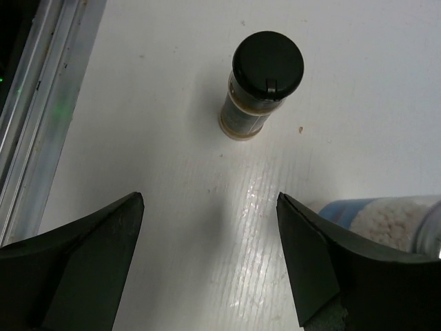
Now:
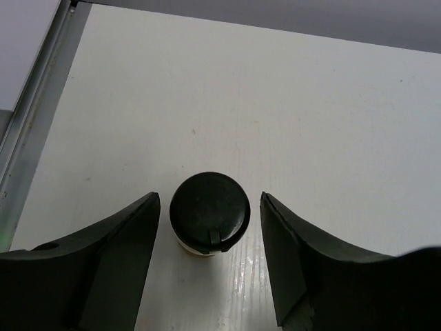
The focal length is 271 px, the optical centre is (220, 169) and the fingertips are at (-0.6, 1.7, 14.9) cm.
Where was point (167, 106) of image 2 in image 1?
out of view
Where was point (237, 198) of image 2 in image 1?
[294, 57]
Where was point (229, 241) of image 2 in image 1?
[282, 92]
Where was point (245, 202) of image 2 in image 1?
[301, 62]
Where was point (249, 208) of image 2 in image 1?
[302, 70]
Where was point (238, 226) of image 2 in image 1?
[292, 81]
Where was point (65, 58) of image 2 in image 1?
out of view
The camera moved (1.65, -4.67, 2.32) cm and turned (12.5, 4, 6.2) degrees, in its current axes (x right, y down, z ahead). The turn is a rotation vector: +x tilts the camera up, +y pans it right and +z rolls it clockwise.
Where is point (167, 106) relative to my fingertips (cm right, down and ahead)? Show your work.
Same point in image 1: out of view, so can't triangulate
Depth by eye ≈ 27.2 cm
Right of the camera = (x - centre x) · depth / focal length = (167 - 220) · 27.2 / 271 = -5.3 cm
Down from the camera = (y - centre y) · depth / focal length = (106 - 169) · 27.2 / 271 = -6.3 cm
From the fingertips = (right, down, depth) - fingertips = (-5.3, -6.3, 27.2) - (-0.6, 1.7, 14.9) = (-4.7, -8.0, 12.3) cm
Between the fingers? no
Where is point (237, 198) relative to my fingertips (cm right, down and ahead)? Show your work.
Same point in image 1: (294, 57)
Lens distortion: small
Without the rotation = (294, 57) rotated by (-12.5, -4, -6.2) degrees = (262, 117)
Disparity in y = 117 - 198 = -81 px
Pixels from centre = 117 - 169 = -52 px
Depth = (focal length · move down - pixels from centre · move ahead) / disparity = (271 · (-4.67) - (-52) · 2.32) / (-81) = (-1265.57 - (-120.64)) / (-81) = -1144.93 / (-81) = 14.1 cm
Right of the camera = (x - centre x) · depth / focal length = (237 - 220) · 14.1 / 271 = 0.9 cm
Down from the camera = (y - centre y) · depth / focal length = (198 - 169) · 14.1 / 271 = 1.5 cm
From the fingertips = (right, down, depth) - fingertips = (0.9, 1.5, 14.1) - (-0.6, 1.7, 14.9) = (1.5, -0.2, -0.8) cm
Between the fingers? yes
